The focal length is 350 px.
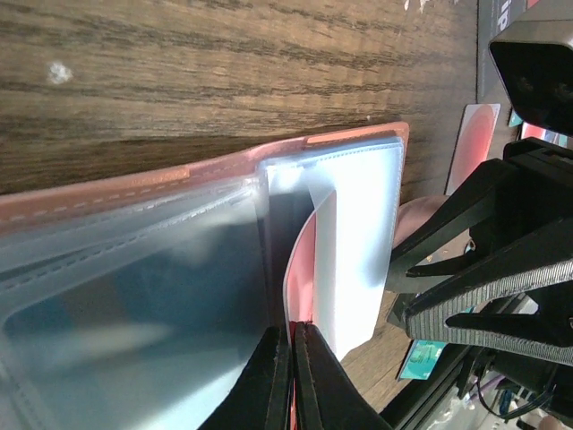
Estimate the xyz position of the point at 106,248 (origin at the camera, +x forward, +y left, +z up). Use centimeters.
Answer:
(7.2, 3.8, -0.6)

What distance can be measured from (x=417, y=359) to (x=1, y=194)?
0.911 ft

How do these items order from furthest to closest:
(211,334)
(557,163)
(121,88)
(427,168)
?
1. (427,168)
2. (557,163)
3. (211,334)
4. (121,88)

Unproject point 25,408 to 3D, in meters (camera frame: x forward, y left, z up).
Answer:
(0.069, 0.052, -0.038)

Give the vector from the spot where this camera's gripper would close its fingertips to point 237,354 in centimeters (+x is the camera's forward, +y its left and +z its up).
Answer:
(1.5, 1.7, -0.8)

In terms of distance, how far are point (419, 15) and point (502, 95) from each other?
123 mm

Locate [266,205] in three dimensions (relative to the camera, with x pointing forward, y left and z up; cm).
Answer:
(9.8, 0.7, 0.4)

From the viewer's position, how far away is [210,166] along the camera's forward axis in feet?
0.286

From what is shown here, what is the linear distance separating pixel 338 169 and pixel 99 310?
3.02 inches

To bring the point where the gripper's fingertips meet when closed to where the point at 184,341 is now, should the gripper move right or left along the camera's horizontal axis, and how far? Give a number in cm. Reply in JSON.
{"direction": "left", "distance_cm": 2.9}

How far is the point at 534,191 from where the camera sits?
15.1 cm

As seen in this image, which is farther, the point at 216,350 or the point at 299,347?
the point at 216,350

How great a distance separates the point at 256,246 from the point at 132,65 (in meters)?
0.054

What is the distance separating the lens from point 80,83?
0.064 m

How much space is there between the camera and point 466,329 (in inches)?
5.40

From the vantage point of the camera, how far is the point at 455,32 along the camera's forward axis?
15.2 centimetres

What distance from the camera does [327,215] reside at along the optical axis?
116 millimetres

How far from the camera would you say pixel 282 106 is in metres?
0.098

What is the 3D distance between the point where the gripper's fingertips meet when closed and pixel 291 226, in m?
0.035

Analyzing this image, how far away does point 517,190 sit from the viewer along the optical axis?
157 millimetres

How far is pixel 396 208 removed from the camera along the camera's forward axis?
0.471ft

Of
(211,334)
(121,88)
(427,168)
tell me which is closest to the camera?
(121,88)

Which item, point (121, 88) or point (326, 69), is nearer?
point (121, 88)

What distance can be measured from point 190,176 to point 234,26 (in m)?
0.036

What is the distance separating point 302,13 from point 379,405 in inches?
9.86

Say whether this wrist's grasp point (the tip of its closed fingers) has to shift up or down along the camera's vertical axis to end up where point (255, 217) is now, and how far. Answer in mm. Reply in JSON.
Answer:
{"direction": "up", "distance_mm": 35}

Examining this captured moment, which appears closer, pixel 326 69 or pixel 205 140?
pixel 205 140
